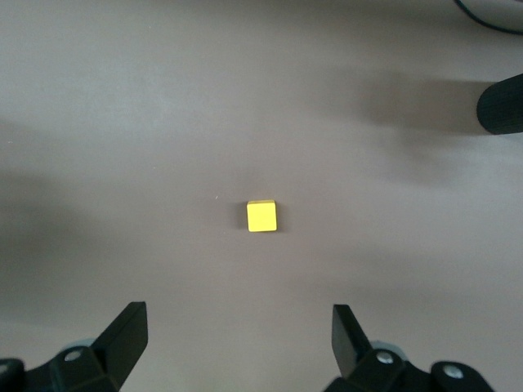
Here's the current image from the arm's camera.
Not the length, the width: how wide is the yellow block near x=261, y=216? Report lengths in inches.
approximately 2.1 inches

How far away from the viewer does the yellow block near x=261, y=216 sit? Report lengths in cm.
approximately 56.2 centimetres

